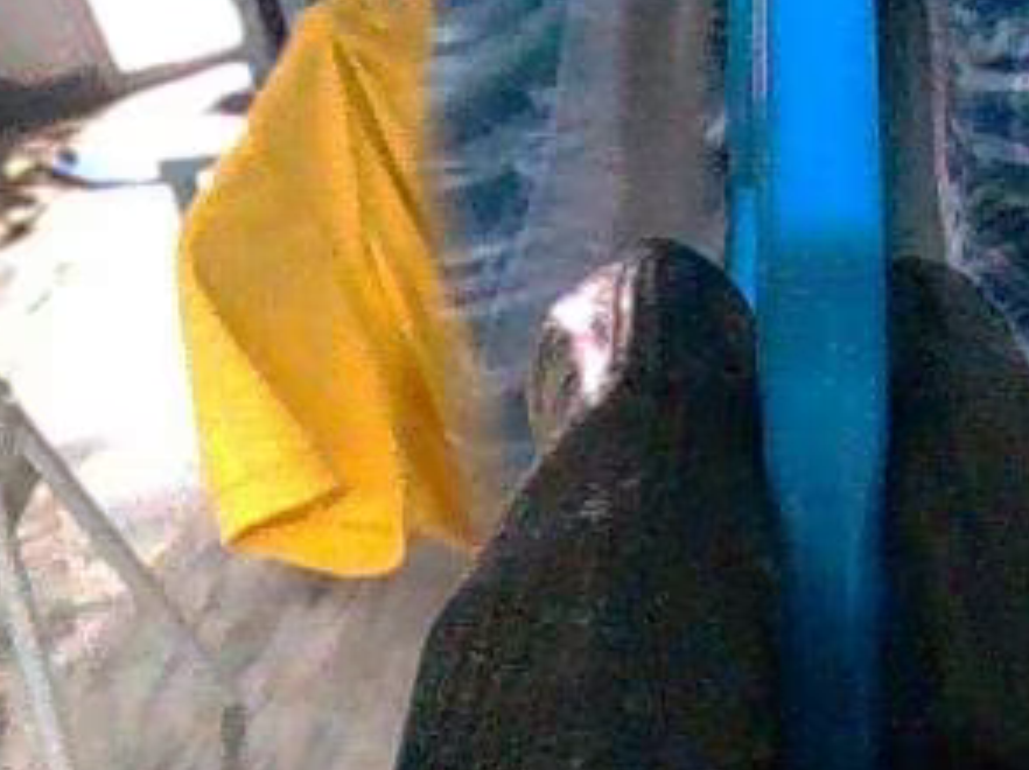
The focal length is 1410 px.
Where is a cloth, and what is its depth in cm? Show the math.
Location: (323, 337)
Edge pixels: (293, 40), (345, 573)
Size in the image = √((345 − 293)² + (573 − 40)²) = 536 px
Actual size ≈ 24.6 cm
Distance = focal length × actual size ÷ size in the image = 1410 × 24.6 ÷ 536 = 64.7 cm
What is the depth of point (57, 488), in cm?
102.6
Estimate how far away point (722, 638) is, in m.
0.062
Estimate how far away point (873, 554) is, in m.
0.070
